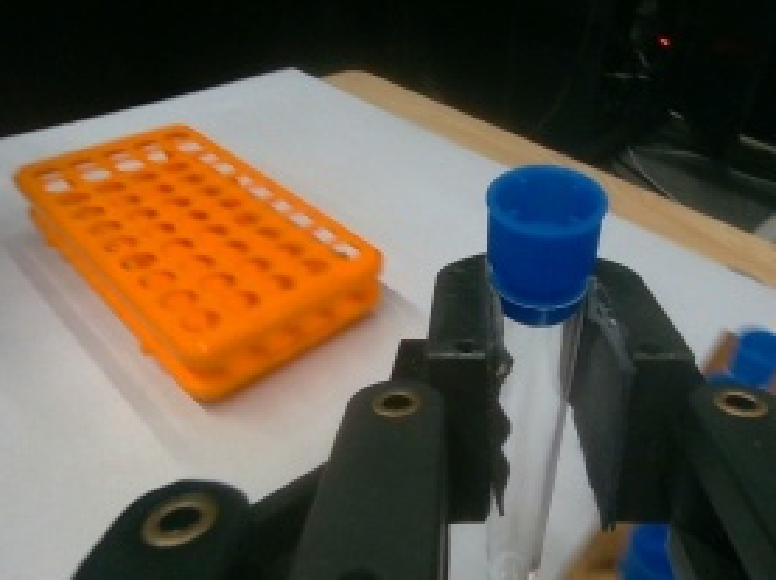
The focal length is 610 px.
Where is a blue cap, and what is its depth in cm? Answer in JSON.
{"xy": [544, 200], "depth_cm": 7.1}
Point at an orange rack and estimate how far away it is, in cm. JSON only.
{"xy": [222, 267], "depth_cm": 33.7}
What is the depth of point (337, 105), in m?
0.646
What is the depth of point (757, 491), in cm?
5.5
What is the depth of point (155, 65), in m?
1.162
